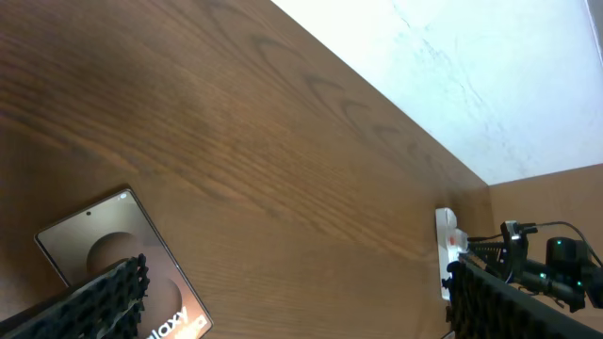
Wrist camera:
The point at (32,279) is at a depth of 23.3 cm.
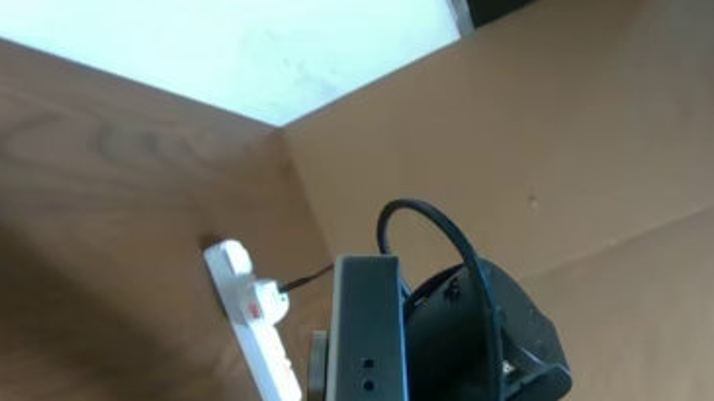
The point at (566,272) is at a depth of 102.1 cm.
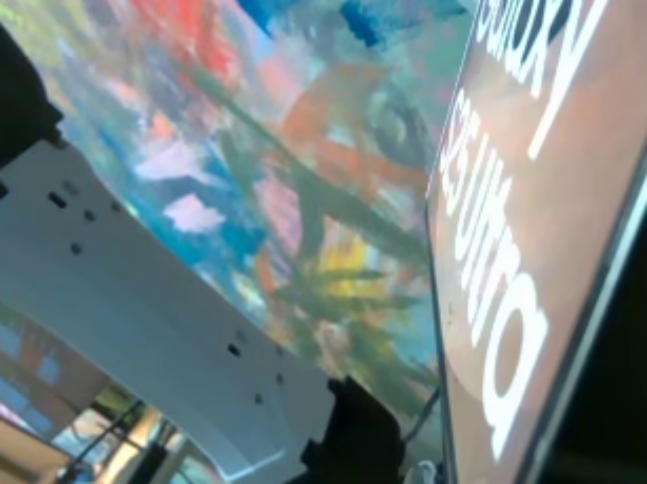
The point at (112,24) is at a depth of 111.7 cm.
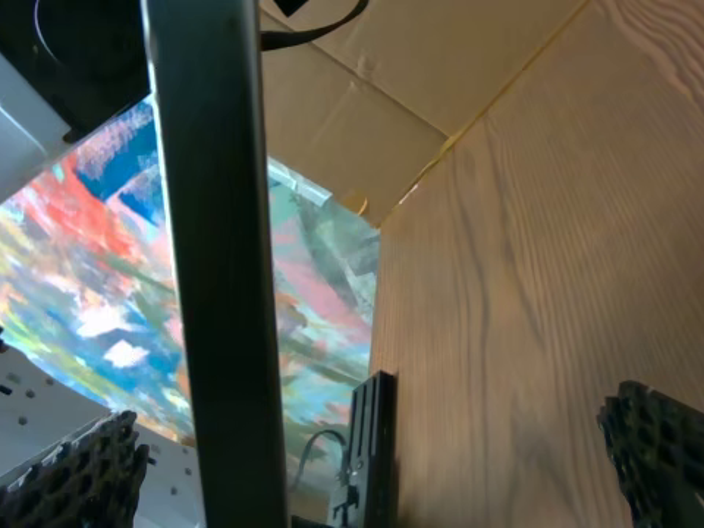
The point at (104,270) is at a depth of 108.2 cm.
